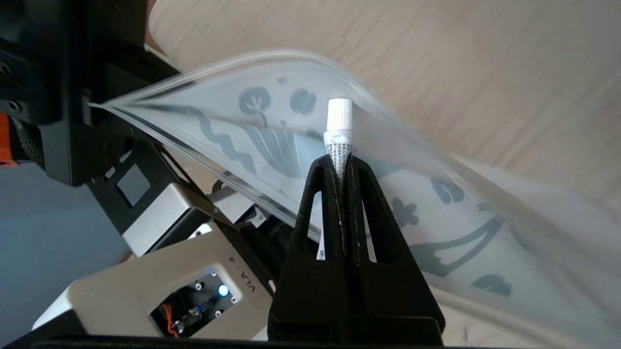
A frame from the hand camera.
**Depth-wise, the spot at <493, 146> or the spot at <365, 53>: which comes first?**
The spot at <493, 146>.

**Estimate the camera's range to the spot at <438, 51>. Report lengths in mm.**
224 mm.

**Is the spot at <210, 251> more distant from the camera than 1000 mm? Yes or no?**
No.

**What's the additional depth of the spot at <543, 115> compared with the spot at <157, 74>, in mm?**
33 mm.

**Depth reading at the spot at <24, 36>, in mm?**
132 mm.

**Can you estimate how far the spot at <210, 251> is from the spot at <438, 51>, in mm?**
389 mm.

